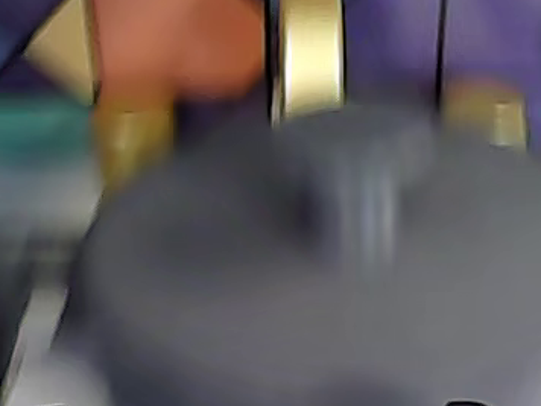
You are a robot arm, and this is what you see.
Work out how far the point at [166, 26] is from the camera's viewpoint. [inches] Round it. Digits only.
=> 13
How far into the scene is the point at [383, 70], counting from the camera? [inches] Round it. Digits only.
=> 14
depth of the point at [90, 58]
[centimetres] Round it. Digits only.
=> 35
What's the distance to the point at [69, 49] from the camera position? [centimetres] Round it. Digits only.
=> 35
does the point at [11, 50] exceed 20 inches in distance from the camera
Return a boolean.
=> False
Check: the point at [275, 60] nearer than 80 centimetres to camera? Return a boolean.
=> True
